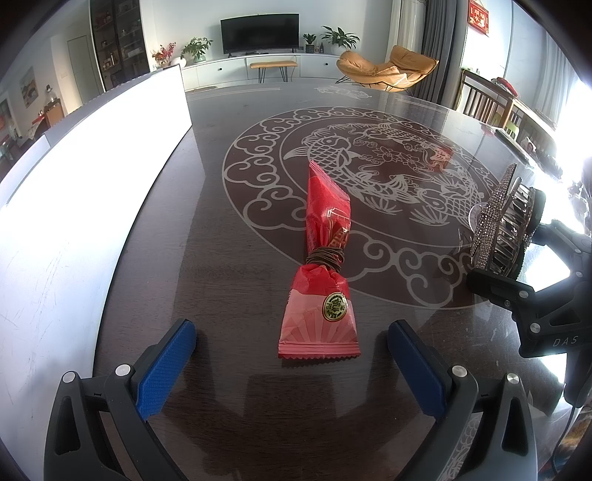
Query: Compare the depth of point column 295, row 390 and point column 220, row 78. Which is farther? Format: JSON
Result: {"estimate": "point column 220, row 78"}
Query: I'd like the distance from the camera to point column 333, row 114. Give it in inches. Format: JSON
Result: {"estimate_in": 15.1}
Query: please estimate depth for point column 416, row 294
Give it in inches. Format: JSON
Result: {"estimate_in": 6.8}
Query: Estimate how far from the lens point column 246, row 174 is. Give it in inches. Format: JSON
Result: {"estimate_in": 10.3}
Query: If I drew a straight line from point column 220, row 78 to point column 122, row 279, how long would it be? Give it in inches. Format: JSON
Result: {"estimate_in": 120.2}
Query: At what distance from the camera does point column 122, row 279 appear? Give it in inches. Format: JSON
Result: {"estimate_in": 6.9}
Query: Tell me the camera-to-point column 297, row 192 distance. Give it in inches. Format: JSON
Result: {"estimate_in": 9.5}
